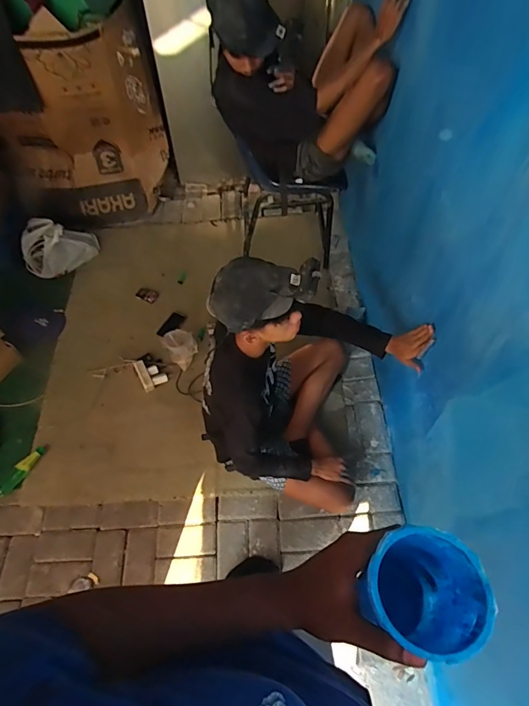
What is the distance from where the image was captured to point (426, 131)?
4.002 feet

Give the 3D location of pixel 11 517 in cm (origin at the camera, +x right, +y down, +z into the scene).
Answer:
(-96.8, 62.9, 154.3)

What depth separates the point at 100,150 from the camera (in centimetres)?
221.1

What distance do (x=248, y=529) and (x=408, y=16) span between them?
65.25 inches

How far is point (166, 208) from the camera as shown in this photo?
249.6 centimetres

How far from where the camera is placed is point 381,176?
168.4cm

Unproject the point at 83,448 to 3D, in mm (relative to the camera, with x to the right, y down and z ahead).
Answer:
(-723, 386, 1647)

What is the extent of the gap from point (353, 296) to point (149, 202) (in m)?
1.263

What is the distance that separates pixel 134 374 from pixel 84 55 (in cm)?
126.7

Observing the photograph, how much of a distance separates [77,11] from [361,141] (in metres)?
1.152

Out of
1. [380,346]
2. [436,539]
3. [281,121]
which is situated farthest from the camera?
[281,121]

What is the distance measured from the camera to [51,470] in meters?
1.633

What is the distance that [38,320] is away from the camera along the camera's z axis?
6.443 feet

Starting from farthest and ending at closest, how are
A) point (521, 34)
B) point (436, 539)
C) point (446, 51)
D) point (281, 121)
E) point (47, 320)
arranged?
point (47, 320) > point (281, 121) > point (446, 51) > point (521, 34) > point (436, 539)

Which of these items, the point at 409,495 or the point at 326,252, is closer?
the point at 409,495

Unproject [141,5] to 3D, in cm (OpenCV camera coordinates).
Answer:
(-49.6, -137.3, 181.4)

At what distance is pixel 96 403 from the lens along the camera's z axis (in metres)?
1.758

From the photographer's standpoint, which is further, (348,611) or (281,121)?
(281,121)

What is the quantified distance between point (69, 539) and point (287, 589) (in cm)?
137.9

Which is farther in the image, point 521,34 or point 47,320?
point 47,320

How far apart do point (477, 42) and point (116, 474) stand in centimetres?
167.6

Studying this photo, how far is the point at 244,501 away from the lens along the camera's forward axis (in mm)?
1515

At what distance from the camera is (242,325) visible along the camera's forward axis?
99.5 cm
